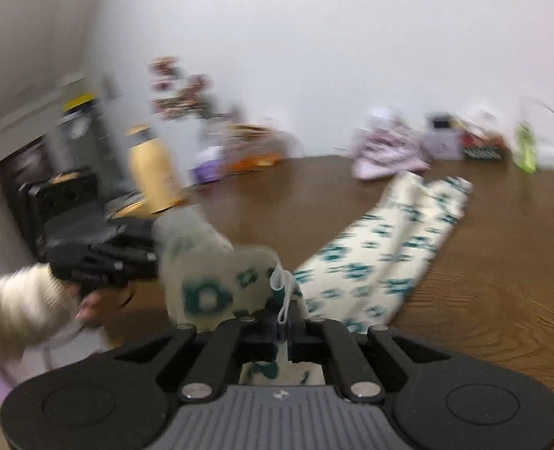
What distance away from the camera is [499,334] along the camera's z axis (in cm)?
17.5

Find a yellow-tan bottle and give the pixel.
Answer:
(155, 172)

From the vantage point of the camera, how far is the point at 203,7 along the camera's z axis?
2.958 feet

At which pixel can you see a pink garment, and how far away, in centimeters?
(387, 153), 52.7 centimeters

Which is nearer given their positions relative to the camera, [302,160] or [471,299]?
[471,299]

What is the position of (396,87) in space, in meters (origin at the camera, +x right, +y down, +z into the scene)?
(0.292, -0.344, 0.616)

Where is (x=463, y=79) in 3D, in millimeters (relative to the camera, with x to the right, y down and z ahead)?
(408, -328, 482)

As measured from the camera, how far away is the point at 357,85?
2.260 ft

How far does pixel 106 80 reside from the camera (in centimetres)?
192.2

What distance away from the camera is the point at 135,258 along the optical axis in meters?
0.236

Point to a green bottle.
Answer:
(526, 145)

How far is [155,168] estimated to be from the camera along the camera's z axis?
0.859 m

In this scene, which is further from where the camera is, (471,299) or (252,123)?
(252,123)

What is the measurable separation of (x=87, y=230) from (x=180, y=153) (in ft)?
4.652

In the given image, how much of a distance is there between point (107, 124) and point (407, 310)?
2.908 metres

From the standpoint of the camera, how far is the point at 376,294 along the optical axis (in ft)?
0.858

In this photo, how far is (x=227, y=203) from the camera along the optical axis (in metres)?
0.741

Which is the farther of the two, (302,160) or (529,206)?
(302,160)

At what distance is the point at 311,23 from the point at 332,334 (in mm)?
844

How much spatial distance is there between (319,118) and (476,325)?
0.760 metres
